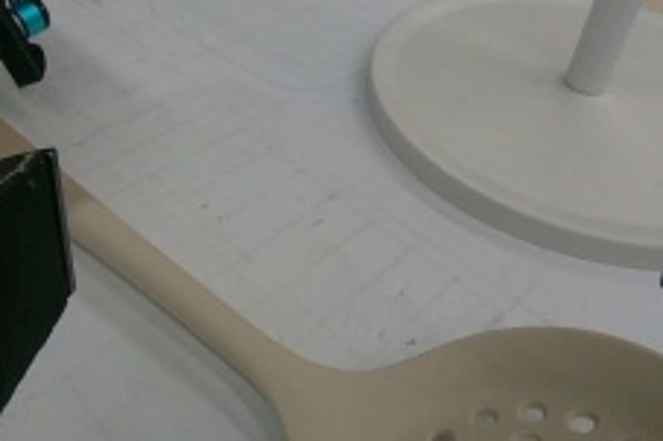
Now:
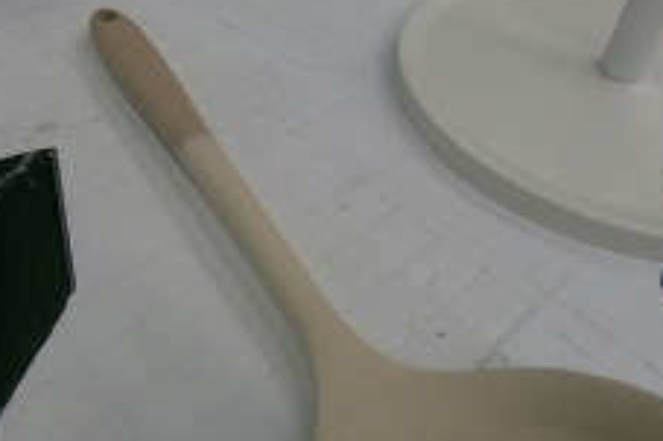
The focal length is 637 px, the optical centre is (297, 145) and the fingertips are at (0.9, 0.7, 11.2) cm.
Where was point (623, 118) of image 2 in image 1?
[588, 129]
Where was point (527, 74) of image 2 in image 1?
[495, 89]
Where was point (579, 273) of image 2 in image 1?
[546, 280]
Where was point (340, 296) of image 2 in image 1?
[315, 308]
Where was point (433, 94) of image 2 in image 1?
[405, 110]
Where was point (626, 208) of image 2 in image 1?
[592, 217]
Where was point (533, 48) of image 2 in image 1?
[501, 63]
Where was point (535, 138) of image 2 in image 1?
[503, 151]
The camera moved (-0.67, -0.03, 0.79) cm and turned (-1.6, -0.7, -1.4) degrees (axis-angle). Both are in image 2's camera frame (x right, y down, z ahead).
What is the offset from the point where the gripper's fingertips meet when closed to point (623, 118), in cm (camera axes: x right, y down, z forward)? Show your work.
In image 1: (588, 129)
Lens distortion: small
Corrected for the turn = (588, 129) rotated by (1.6, 0.7, 1.4) degrees = (598, 118)
Shift in x = 598 − 623 = -25 px
Pixels from centre = 598 − 297 = 301 px
Depth = (focal length × move right − pixels from centre × move ahead) / shift = (637 × (-0.67) − 301 × 0.79) / (-25) = (-426.79 − 237.79) / (-25) = -664.58 / (-25) = 26.6 cm
Right of the camera = (x − centre x) × depth / focal length = (623 − 297) × 26.6 / 637 = 13.6 cm
Down from the camera = (y − centre y) × depth / focal length = (118 − 145) × 26.6 / 637 = -1.1 cm
Offset = (right, down, depth) − fingertips = (13.6, -1.1, 26.6) − (0.9, 0.7, 11.2) = (12.7, -1.8, 15.4) cm
If I closed now, would that point be between the fingertips? no
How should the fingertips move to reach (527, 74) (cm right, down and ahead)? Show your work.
In image 1: (495, 89)
Lens distortion: small
Corrected for the turn = (495, 89) rotated by (1.6, 0.7, 1.4) degrees = (506, 76)
Shift in x = 506 − 527 = -21 px
Pixels from centre = 506 − 297 = 209 px
Depth = (focal length × move right − pixels from centre × move ahead) / shift = (637 × (-0.67) − 209 × 0.79) / (-21) = (-426.79 − 165.11) / (-21) = -591.9 / (-21) = 28.2 cm
Right of the camera = (x − centre x) × depth / focal length = (527 − 297) × 28.2 / 637 = 10.2 cm
Down from the camera = (y − centre y) × depth / focal length = (74 − 145) × 28.2 / 637 = -3.1 cm
Offset = (right, down, depth) − fingertips = (10.2, -3.1, 28.2) − (0.9, 0.7, 11.2) = (9.3, -3.8, 17.0) cm
If I closed now, would that point be between the fingertips? no
